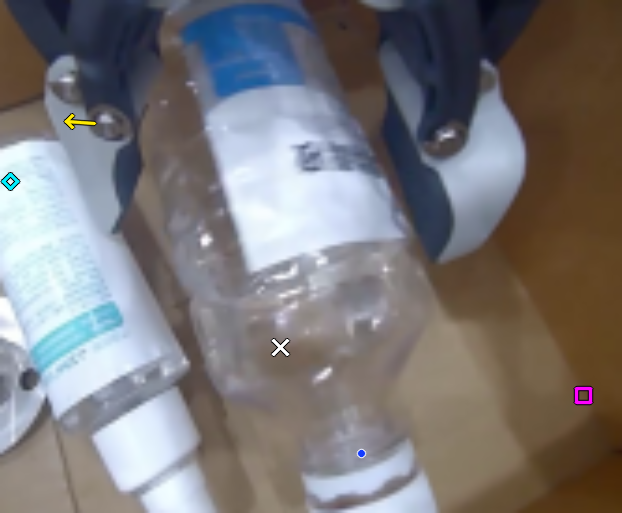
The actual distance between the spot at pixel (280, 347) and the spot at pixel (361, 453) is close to 0.030 m.
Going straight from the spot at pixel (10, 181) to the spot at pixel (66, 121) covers 0.047 m.
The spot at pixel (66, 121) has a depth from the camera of 0.083 m.
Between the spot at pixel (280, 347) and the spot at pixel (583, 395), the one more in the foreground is the spot at pixel (280, 347).
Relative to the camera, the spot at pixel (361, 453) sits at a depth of 0.092 m.
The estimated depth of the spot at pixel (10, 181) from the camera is 0.111 m.
